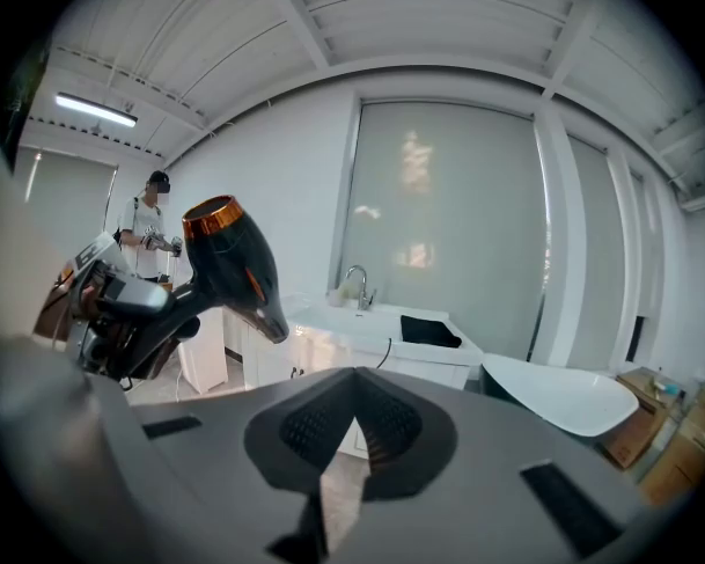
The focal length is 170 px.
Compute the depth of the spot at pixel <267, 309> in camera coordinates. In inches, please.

~8.2 in.

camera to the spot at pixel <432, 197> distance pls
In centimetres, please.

~103.7 cm.

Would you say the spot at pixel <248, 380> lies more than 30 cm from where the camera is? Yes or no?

Yes.

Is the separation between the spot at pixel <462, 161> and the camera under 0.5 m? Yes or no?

No.

